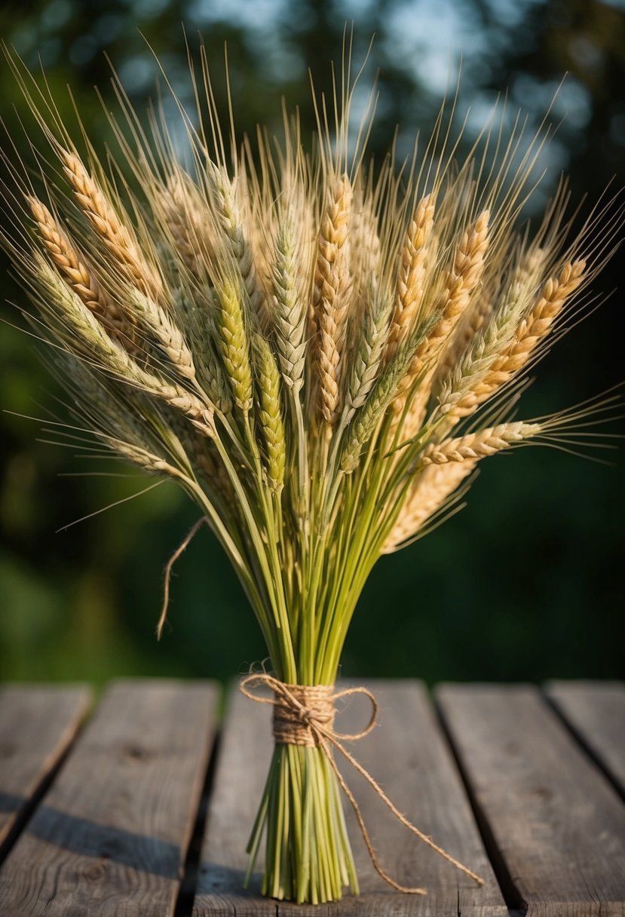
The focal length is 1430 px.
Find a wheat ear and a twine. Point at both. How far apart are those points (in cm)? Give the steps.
Wheat ear: at (332, 294), depth ≈ 53.3 cm
Twine: at (319, 731), depth ≈ 58.6 cm
Offset in the image plane ≈ 17.3 cm
Depth offset = 58.6 - 53.3 = 5.3 cm
Distance = √(offset in the image plane² + depth offset²) = √(17.3² + 5.3²) = 18.1 cm
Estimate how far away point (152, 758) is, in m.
0.78
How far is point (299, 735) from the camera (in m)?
0.59
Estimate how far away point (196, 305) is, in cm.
57.1
